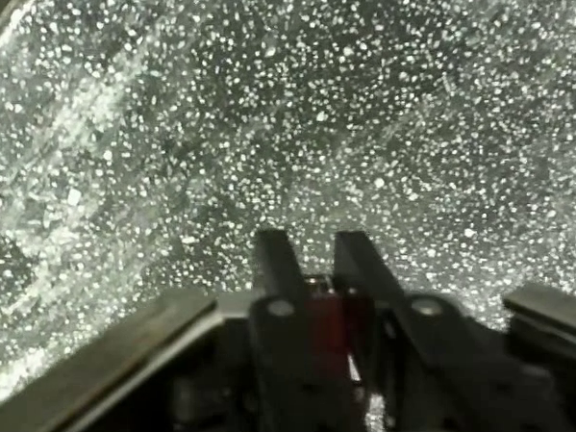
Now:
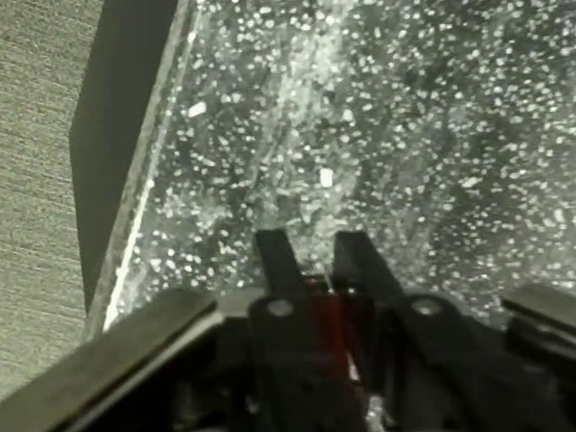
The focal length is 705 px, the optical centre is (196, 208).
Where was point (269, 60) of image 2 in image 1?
[57, 89]
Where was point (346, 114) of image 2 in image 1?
[107, 154]
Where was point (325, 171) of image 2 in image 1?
[74, 192]
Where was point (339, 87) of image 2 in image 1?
[108, 131]
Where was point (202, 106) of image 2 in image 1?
out of view
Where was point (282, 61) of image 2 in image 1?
[67, 93]
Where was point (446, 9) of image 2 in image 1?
[215, 102]
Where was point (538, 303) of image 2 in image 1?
on the gripper
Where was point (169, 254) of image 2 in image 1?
out of view
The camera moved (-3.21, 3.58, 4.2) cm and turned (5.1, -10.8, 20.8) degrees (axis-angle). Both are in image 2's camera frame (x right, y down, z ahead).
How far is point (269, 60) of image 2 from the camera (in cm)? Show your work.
Same point in image 1: (57, 89)
Lens distortion: small
Corrected for the turn = (57, 89) rotated by (-5.1, 10.8, -20.8) degrees = (169, 185)
Disparity in y = 185 - 60 = 125 px
Pixels from centre = 185 - 208 = -23 px
Depth = (focal length * move down - pixels from centre * move ahead) / disparity = (705 * 3.58 - (-23) * 4.2) / 125 = (2523.9 - (-96.6)) / 125 = 2620.5 / 125 = 21.0 cm
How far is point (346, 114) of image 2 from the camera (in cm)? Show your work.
Same point in image 1: (107, 154)
Lens distortion: small
Corrected for the turn = (107, 154) rotated by (-5.1, 10.8, -20.8) degrees = (236, 227)
Disparity in y = 227 - 114 = 113 px
Pixels from centre = 227 - 208 = 19 px
Depth = (focal length * move down - pixels from centre * move ahead) / disparity = (705 * 3.58 - 19 * 4.2) / 113 = (2523.9 - 79.8) / 113 = 2444.1 / 113 = 21.6 cm
